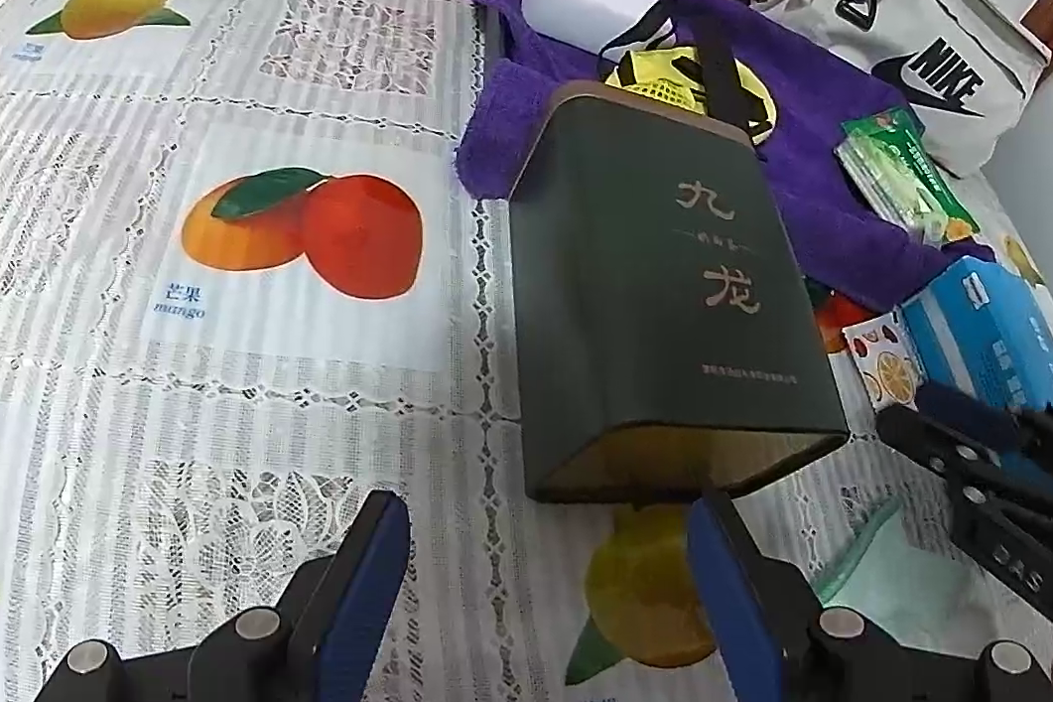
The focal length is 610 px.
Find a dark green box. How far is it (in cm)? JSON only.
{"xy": [666, 334], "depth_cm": 14.3}
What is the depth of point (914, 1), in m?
0.359
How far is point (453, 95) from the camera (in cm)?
25.2
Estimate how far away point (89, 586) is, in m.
0.114
